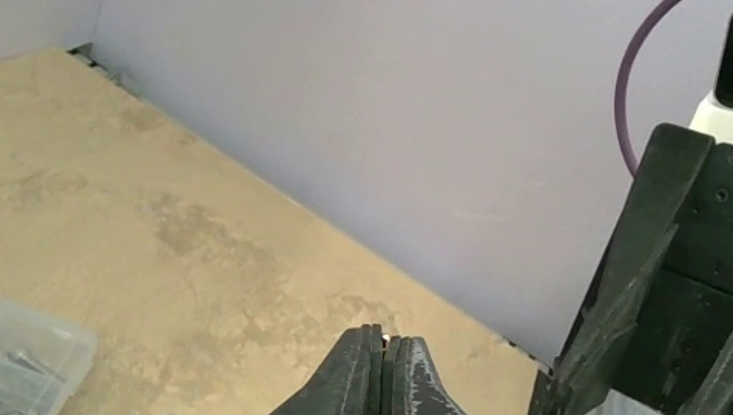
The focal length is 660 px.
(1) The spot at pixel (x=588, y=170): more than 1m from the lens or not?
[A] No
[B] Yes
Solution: [A]
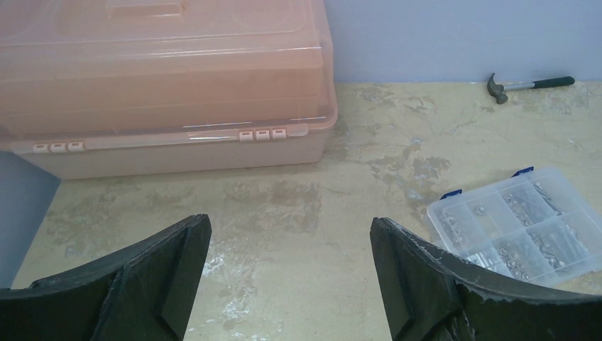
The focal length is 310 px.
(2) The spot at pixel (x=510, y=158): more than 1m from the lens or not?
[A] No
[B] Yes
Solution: [A]
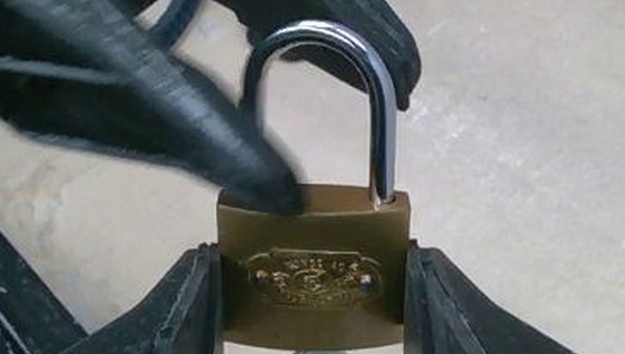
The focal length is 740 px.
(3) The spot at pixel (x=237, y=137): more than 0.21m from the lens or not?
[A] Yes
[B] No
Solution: [B]
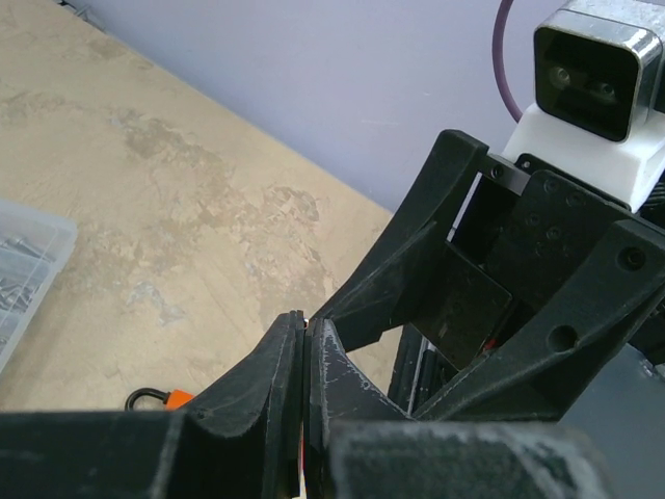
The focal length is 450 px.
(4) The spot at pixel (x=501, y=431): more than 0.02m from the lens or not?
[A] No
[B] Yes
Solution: [B]
